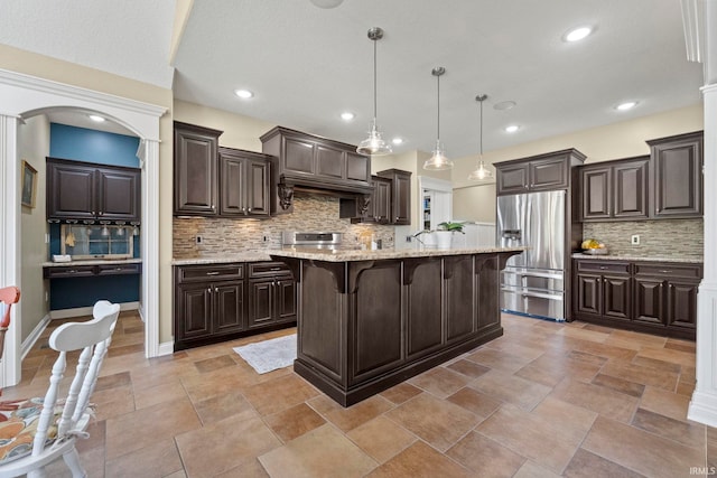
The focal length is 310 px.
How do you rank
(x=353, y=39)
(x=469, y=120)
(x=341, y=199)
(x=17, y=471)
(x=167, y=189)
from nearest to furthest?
(x=17, y=471) → (x=353, y=39) → (x=167, y=189) → (x=469, y=120) → (x=341, y=199)

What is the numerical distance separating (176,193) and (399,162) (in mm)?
4293

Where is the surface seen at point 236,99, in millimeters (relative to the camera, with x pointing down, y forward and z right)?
(-1731, 3879, -1503)

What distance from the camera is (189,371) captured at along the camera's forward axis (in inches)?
110

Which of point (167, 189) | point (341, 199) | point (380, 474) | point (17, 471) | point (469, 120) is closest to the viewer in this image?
point (17, 471)

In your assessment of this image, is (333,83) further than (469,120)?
No

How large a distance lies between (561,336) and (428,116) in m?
3.34

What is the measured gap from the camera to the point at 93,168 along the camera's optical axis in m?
4.58

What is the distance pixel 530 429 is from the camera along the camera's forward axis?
76.7 inches

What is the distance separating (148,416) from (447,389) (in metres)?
2.13

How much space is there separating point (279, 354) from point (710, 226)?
3.54 metres

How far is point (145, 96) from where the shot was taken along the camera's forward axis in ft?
10.2

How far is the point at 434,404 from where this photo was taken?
88.4 inches

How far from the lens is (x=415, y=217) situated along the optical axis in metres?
6.15

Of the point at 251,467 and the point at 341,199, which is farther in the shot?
the point at 341,199

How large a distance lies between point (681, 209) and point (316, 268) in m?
4.57

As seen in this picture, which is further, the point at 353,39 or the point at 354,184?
the point at 354,184

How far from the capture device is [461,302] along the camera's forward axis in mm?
3234

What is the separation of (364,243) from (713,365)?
289 cm

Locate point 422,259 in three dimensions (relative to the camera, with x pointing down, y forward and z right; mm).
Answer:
(176, 2738, 562)

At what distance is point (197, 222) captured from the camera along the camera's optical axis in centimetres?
404

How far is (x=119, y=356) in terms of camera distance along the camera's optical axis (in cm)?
313

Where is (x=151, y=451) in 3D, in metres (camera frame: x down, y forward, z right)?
(1.19, 1.75, -1.15)
